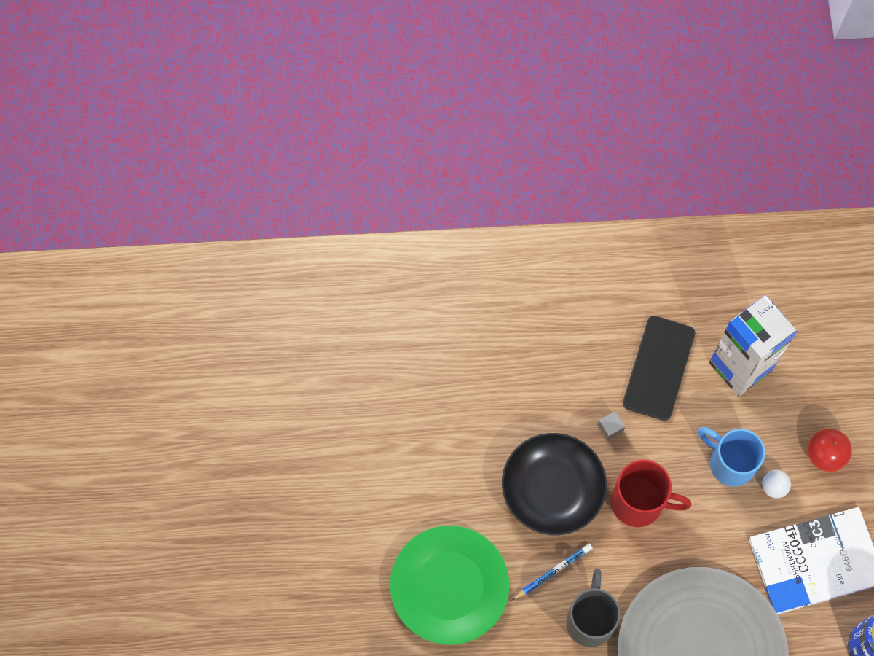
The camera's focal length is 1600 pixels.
the bowl at x=554, y=484 ↔ the box at x=752, y=345 distance (m): 0.4
depth reading for the bowl at x=554, y=484 (m): 2.5
estimated depth of the plate at x=449, y=584 (m): 2.4
camera depth of the mug at x=644, y=493 (m): 2.4
